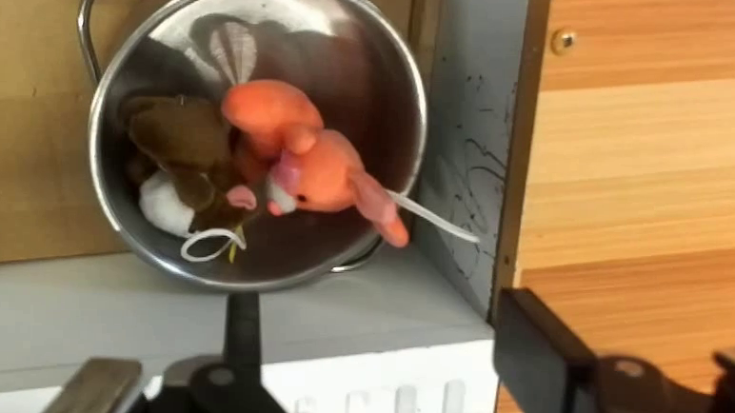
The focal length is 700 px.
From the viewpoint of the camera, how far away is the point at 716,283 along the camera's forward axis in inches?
10.65

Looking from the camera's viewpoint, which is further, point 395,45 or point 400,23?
point 400,23

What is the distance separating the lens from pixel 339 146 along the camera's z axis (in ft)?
0.853

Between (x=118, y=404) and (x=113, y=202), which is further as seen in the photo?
(x=113, y=202)

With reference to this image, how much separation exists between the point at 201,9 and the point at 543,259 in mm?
141

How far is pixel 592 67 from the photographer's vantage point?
0.224 meters

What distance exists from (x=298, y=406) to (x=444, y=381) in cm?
5.3

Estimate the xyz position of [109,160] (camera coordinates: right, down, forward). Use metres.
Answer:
(-0.089, -0.016, 0.232)

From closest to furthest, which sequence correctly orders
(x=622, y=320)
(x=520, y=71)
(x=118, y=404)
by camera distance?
(x=118, y=404), (x=520, y=71), (x=622, y=320)

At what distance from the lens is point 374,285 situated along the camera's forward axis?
11.13 inches

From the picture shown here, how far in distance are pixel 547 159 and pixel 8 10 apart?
19.6cm

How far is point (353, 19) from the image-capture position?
237mm

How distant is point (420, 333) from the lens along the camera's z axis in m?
0.253

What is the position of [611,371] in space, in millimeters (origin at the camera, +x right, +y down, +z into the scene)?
(41, 28, 122)

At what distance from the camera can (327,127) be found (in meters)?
0.271

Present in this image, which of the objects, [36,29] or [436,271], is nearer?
[36,29]

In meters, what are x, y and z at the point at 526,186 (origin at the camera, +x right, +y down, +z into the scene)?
(0.050, -0.006, 0.232)

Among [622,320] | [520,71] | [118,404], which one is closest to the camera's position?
[118,404]

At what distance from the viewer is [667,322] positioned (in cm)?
27.1

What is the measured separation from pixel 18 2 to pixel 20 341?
12.3 centimetres

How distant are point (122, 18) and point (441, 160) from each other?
0.440ft

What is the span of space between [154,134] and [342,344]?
0.324 ft

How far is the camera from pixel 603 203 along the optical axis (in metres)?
0.243
